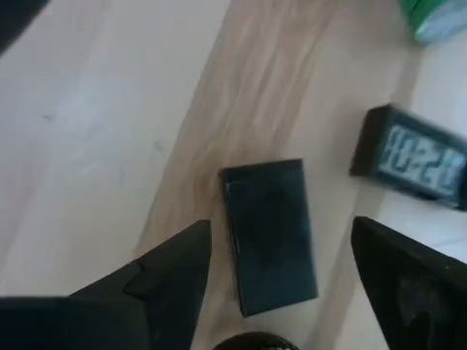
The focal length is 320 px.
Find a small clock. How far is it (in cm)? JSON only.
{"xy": [420, 159], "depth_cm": 15.3}
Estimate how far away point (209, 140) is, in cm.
14.0
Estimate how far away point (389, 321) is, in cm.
8.3
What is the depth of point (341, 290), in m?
0.160
